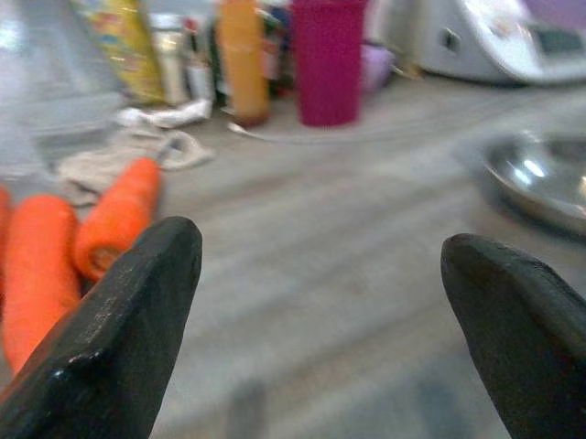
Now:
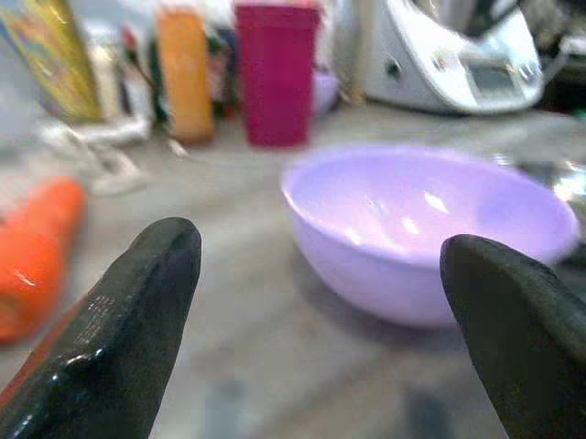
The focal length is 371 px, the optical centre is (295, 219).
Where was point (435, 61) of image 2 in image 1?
[496, 30]
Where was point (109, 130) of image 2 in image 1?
[174, 110]
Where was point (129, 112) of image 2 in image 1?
[192, 94]
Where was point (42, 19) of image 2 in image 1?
[113, 10]
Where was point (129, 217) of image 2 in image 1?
[195, 189]
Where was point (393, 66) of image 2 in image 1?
[449, 37]
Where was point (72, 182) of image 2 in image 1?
[147, 158]
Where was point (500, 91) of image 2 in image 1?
[570, 58]
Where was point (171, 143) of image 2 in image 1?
[230, 122]
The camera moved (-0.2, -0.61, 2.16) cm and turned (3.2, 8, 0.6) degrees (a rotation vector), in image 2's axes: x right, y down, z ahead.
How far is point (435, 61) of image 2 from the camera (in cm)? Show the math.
In image 1: (496, 30)
Lens distortion: small
Without the rotation = (496, 30) rotated by (-3.2, -8, -0.6) degrees = (428, 64)
Disparity in x = 428 - 435 = -7 px, too small to triangulate
Estimated depth ≈ 57.8 cm
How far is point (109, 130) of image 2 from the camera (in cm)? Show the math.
In image 1: (174, 110)
Lens distortion: small
Without the rotation = (174, 110) rotated by (-3.2, -8, -0.6) degrees = (115, 128)
Disparity in x = 115 - 109 = 6 px, too small to triangulate
Estimated depth ≈ 47.1 cm
